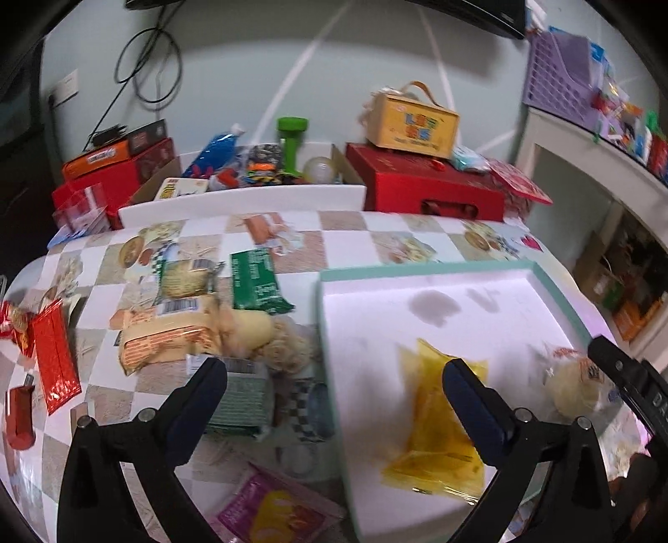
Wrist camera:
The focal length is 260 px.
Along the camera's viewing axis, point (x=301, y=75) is forty-five centimetres out.
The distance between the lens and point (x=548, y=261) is thirty-three centimetres.
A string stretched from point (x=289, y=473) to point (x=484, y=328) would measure twenty-two centimetres.
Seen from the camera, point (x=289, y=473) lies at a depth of thirteen centimetres.
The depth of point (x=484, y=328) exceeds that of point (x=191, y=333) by six centimetres.
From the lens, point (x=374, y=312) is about twenty-four centimetres away.
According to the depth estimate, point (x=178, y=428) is six centimetres from the camera.
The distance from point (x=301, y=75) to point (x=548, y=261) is sixty-six centimetres.
